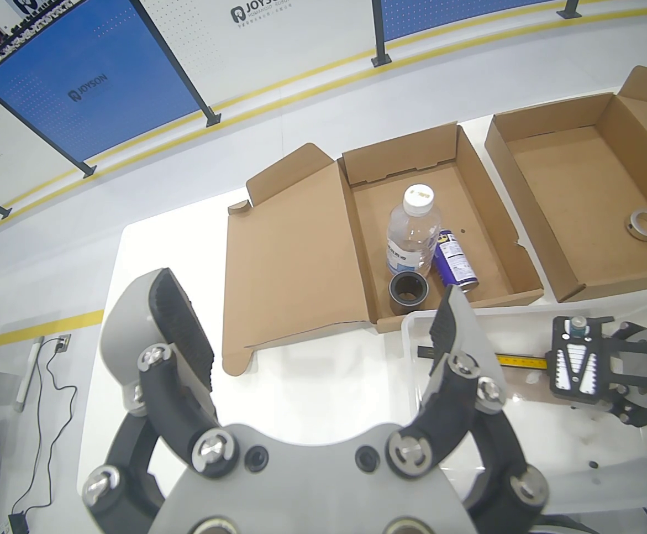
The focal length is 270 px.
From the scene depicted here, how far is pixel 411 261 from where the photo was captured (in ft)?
1.152

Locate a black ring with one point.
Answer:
(408, 291)

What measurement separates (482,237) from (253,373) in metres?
0.434

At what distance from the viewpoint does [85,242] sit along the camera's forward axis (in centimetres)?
203.9

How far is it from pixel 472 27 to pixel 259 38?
5.334ft

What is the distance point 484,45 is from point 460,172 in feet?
7.210

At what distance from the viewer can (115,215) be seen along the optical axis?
2093 millimetres

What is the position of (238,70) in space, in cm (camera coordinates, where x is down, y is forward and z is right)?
(-157.1, 205.2, -67.3)

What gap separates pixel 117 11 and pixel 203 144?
0.974 meters

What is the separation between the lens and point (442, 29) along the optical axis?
1.972 meters

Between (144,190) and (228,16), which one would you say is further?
(144,190)

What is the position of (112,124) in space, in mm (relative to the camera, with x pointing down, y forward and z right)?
(-1297, 2240, -1913)

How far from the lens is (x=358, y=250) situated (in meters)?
0.421

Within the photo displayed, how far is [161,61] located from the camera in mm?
1889

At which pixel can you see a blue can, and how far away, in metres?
(454, 258), 0.383 metres

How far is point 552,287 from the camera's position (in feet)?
1.227

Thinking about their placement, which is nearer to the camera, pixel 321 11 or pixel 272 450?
pixel 272 450

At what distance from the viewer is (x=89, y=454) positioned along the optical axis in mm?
433

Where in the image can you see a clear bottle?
(415, 228)

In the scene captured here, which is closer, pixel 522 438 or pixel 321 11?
pixel 522 438
